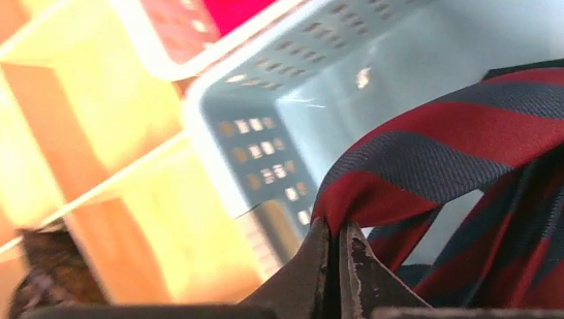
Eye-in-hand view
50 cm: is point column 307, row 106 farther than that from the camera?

no

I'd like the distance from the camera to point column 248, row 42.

20.0 cm

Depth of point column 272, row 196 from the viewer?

23.4 cm

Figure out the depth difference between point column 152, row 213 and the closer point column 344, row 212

20.2 cm

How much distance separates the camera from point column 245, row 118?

24.7 cm

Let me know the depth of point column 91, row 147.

34.4 cm

